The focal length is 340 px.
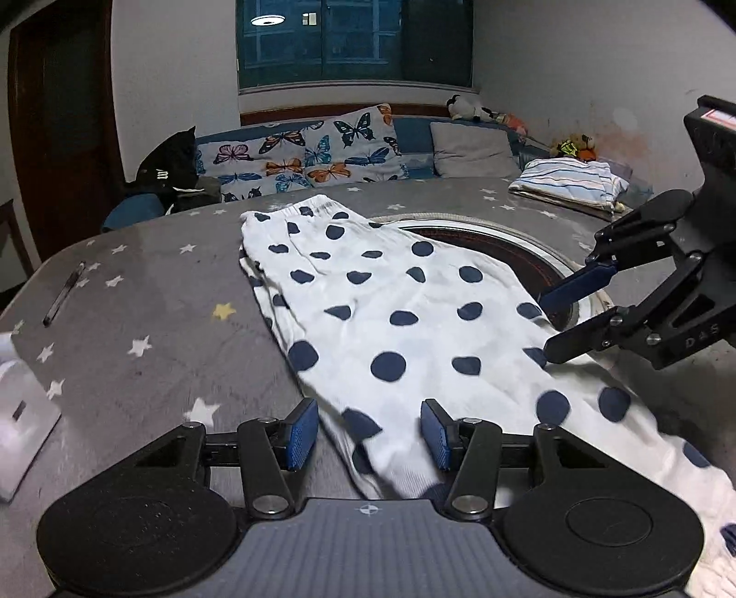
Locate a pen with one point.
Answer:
[61, 298]

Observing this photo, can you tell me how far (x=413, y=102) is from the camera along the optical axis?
2.260 metres

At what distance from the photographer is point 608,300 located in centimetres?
27.2

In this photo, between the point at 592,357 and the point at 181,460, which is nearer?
the point at 181,460

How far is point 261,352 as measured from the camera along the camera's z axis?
22.1cm

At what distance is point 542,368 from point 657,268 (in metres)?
0.342

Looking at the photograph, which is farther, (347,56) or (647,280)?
(347,56)

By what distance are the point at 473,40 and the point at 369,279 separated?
10.990 feet

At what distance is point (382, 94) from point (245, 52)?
1.125 meters

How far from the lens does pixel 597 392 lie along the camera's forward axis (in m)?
0.162

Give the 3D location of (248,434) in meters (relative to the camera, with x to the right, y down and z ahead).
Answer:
(-0.037, 0.034, 0.096)

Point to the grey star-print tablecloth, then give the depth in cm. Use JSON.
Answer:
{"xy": [152, 294], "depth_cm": 28.2}

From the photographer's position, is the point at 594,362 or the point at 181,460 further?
the point at 594,362

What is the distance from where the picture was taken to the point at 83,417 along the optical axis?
6.39 inches

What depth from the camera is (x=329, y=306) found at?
240mm

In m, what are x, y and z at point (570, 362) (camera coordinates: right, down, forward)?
(0.125, 0.024, 0.188)

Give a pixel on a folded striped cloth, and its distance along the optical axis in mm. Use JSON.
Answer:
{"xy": [571, 183], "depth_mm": 506}

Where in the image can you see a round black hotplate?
[506, 257]

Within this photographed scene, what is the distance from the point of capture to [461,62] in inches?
92.54

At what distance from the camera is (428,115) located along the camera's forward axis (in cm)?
212.0

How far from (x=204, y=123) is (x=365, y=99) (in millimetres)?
1218
